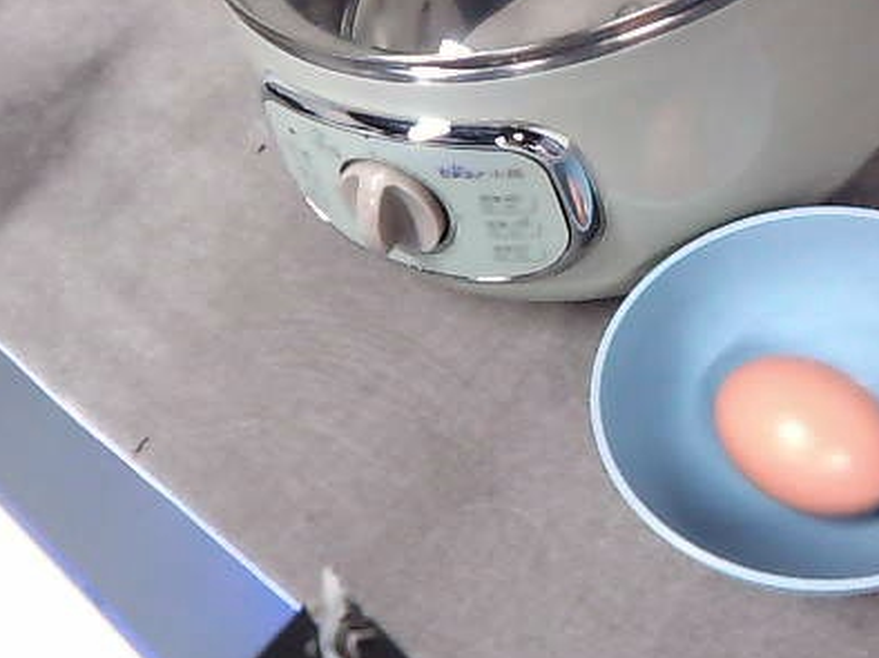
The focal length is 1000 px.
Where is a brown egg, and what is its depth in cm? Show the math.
Position in the image: (808, 436)
Endpoints: (773, 495), (846, 378)
Size in pixels = √((846 − 773)² + (495 − 378)²) = 138 px
Physical size ≈ 4.1 cm
Depth = focal length × physical size / size in pixels = 1000 × 4.1 / 138 = 29.7 cm
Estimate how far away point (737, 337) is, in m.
0.34
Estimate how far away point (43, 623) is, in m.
0.41
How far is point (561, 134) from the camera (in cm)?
28.7
